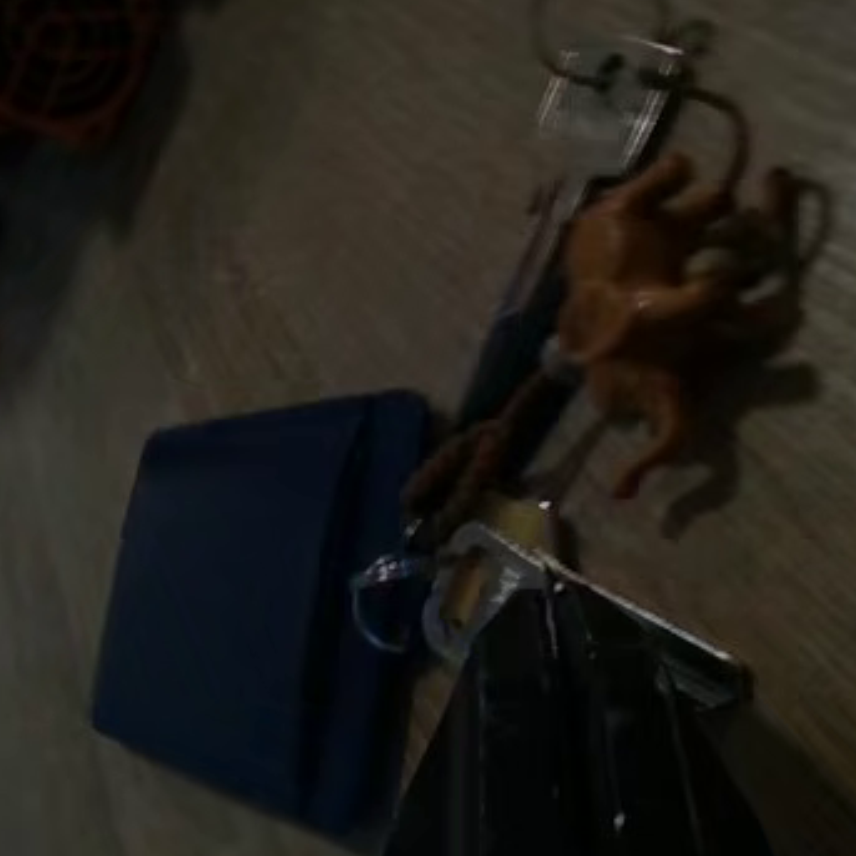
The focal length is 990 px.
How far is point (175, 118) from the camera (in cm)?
32.3
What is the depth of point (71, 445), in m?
0.34
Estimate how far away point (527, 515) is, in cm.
13.8
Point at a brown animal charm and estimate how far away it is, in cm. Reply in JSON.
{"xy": [655, 305], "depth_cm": 11.1}
